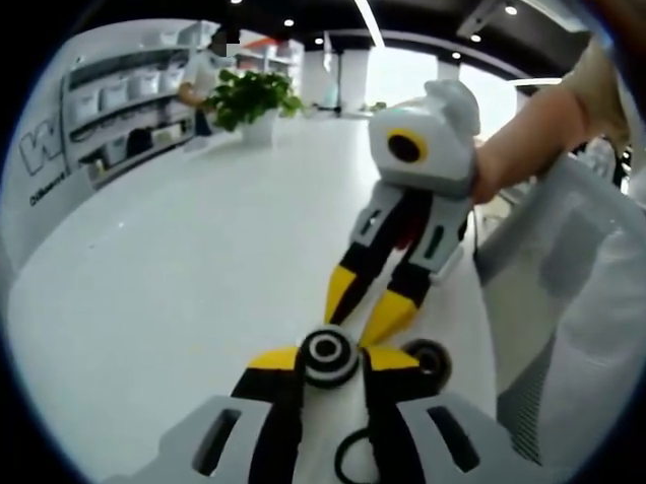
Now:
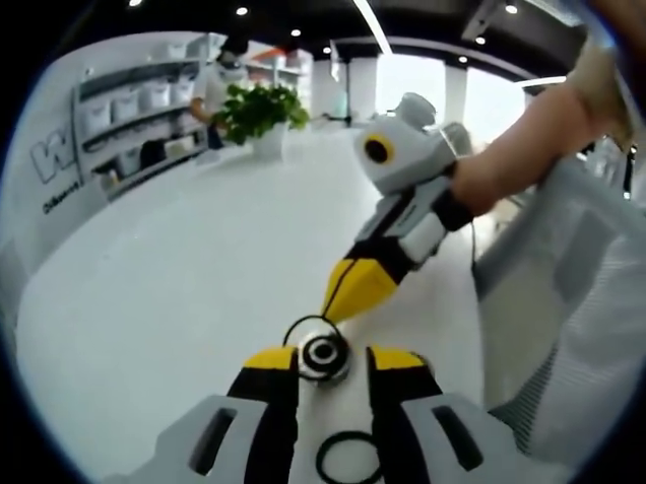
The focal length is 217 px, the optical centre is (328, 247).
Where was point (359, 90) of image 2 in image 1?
[349, 82]
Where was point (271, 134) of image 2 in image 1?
[262, 121]
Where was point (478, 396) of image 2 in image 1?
[488, 384]
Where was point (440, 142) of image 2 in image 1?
moved
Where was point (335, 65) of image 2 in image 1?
[328, 56]
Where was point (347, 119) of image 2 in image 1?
[337, 109]
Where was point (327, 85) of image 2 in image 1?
[318, 76]
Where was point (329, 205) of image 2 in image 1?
[325, 192]
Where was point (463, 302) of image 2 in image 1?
[466, 291]
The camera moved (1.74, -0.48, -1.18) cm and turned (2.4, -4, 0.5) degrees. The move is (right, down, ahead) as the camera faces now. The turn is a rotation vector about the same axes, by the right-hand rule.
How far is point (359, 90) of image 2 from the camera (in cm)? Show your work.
Match in image 1: (349, 82)
Lens distortion: too large to triangulate
Depth: about 397.4 cm
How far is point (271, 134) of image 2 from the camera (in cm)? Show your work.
Match in image 1: (262, 121)
Lens distortion: too large to triangulate
Depth: about 67.1 cm
